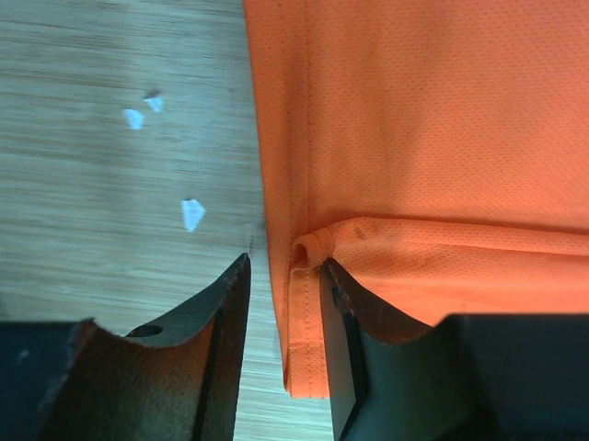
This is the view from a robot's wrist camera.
What's the range from the camera to the spot at (264, 308)?
Answer: 0.17 m.
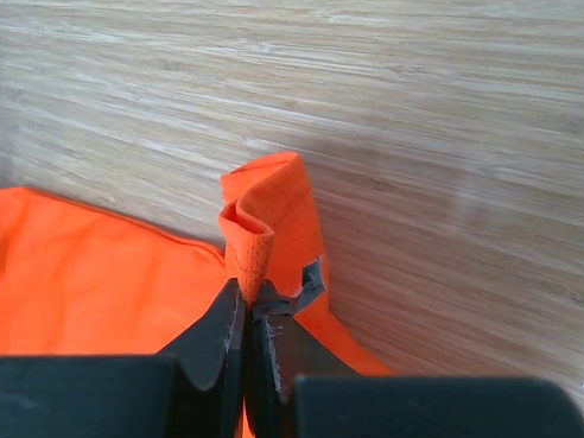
What's the range from the camera to the spot at (380, 182)?
Answer: 0.22 m.
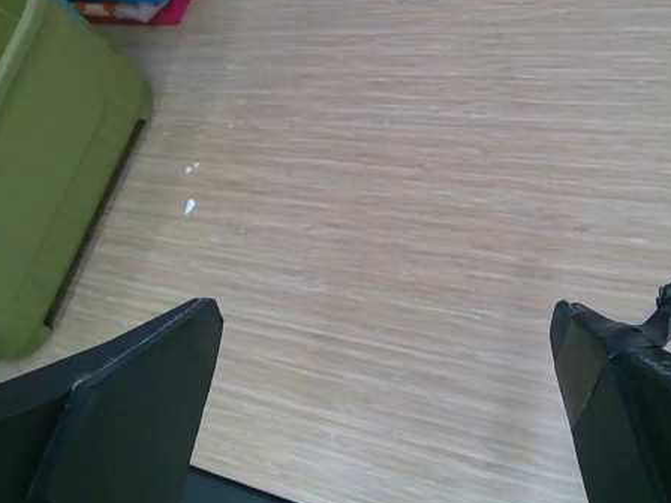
What's the range from the camera to the spot at (282, 75)?
Answer: 0.59 m.
